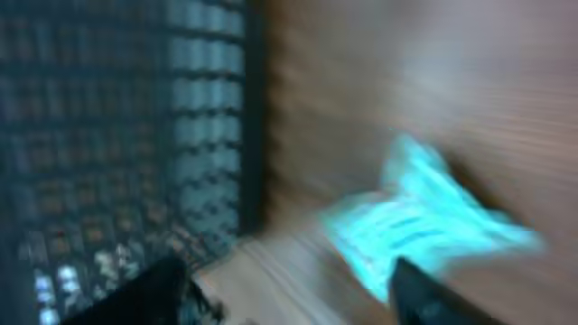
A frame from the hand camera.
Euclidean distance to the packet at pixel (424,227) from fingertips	5.3 in
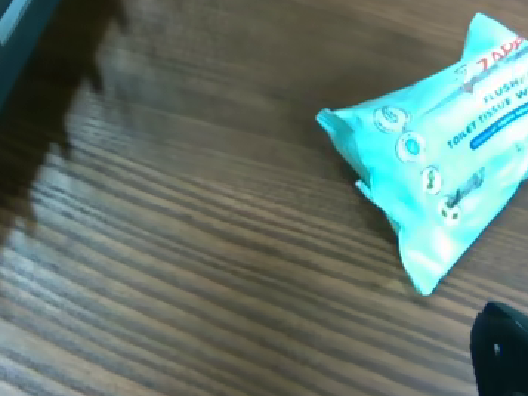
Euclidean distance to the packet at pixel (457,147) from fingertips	5.8 in
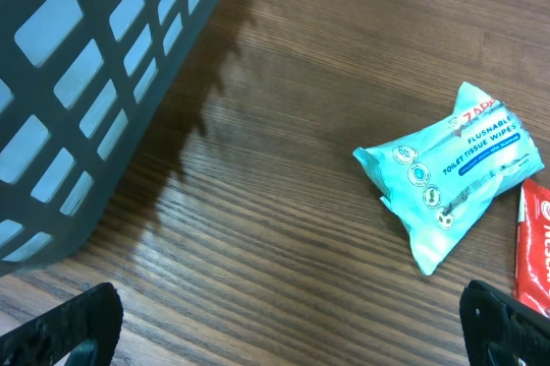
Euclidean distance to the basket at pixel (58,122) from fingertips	4.1 in
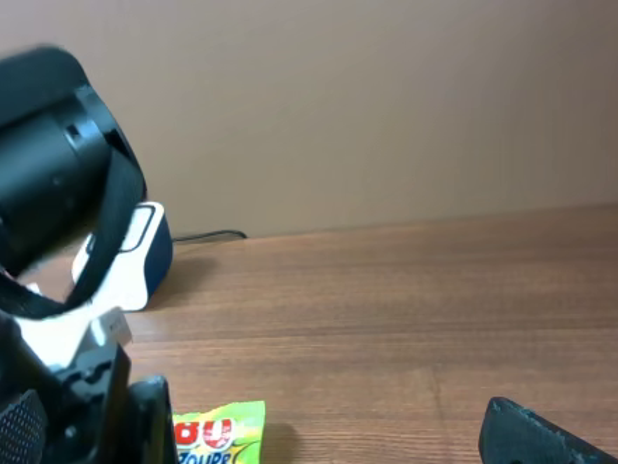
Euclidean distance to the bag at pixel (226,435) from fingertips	8.8 in
